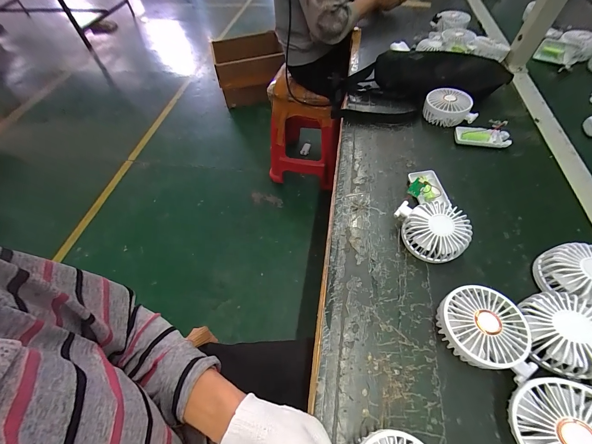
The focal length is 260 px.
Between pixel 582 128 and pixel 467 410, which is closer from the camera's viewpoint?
pixel 467 410

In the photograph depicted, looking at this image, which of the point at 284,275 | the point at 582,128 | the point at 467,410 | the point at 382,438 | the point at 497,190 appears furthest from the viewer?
the point at 284,275

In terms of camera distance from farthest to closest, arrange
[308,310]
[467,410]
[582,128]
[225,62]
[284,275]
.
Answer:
[225,62] → [284,275] → [308,310] → [582,128] → [467,410]

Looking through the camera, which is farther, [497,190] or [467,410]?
[497,190]

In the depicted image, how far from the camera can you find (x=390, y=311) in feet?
1.13

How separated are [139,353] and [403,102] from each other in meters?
0.69

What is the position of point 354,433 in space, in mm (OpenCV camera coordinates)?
(63, 229, 277)

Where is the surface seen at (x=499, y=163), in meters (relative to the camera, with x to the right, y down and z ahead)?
(0.390, -0.112, 0.490)

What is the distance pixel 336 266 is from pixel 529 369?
9.37 inches

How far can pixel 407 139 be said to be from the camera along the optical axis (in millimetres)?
540

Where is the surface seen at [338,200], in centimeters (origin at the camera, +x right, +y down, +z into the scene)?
(7.5, -3.8, 45.7)

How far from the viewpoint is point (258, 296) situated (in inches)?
45.05

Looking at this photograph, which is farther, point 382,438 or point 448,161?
point 448,161

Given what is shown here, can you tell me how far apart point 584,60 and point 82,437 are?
1.21 meters

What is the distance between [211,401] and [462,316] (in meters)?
0.29

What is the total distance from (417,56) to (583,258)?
0.54 metres

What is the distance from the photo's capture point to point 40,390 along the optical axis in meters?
0.16

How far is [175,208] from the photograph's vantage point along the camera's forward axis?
5.193 ft

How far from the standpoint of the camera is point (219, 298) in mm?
1148

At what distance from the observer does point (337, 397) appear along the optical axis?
29.4 cm

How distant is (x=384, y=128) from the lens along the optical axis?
570mm

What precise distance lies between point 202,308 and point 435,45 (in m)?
1.26

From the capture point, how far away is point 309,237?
127.9 cm
